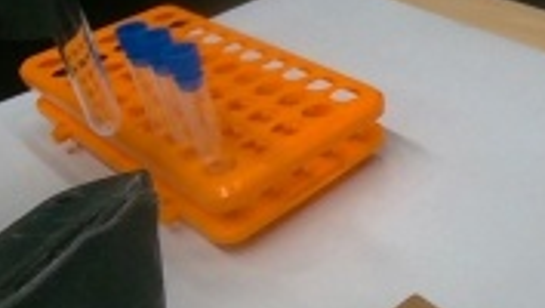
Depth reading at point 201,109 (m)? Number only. 0.334
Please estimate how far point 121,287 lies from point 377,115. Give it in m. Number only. 0.312
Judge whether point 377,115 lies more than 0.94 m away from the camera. No
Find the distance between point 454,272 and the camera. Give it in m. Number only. 0.324
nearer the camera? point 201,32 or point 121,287 point 121,287
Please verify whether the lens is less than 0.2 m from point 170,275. No
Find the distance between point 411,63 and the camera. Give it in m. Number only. 0.506
